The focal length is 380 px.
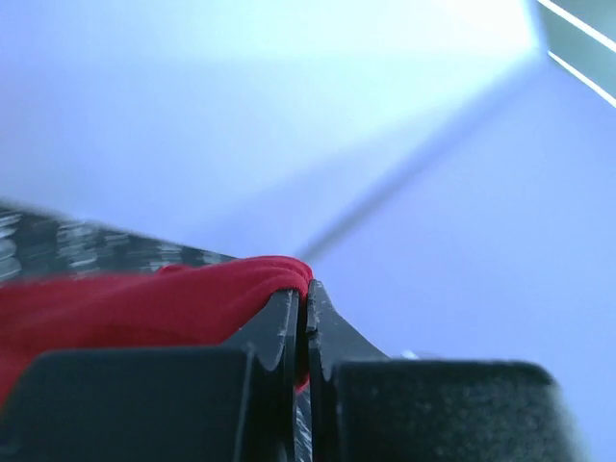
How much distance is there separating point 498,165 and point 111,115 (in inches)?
33.31

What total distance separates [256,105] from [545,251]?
2.262 ft

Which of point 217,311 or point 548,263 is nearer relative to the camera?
point 217,311

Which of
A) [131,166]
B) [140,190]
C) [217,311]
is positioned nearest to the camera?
[217,311]

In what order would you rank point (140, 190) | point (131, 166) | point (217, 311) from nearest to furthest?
point (217, 311)
point (131, 166)
point (140, 190)

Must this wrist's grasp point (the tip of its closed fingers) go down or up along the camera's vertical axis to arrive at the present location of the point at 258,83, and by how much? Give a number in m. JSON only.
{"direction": "up", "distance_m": 0.298}

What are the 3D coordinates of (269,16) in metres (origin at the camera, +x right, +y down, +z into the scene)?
(-0.065, -0.349, 0.597)

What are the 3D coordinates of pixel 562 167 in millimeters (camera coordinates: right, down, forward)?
(566, -149, 830)

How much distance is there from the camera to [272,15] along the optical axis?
0.60 m

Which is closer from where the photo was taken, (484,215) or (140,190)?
(140,190)

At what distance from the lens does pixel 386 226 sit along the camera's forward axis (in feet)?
3.48

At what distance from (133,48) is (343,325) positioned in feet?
2.03

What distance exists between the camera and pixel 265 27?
23.98 inches

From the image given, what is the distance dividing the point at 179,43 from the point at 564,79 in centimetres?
85.0

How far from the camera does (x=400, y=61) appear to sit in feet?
2.53

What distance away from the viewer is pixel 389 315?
998 millimetres

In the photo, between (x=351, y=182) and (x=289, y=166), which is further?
(x=351, y=182)

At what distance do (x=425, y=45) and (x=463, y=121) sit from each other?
292mm

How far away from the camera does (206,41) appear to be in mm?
590

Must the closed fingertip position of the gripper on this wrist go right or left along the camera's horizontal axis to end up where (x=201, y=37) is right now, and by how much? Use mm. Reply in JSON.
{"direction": "left", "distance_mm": 167}

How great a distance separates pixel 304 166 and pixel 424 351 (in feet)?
1.79

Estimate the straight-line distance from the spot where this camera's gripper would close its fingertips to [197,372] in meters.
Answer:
0.11

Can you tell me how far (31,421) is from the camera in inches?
1.18

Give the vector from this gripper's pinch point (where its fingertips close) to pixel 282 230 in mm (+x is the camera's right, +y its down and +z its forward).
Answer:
(-79, -31, 978)

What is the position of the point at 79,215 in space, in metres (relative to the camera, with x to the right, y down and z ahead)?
(-0.484, -0.041, 0.783)

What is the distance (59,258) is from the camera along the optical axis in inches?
27.01

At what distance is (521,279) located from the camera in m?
0.83
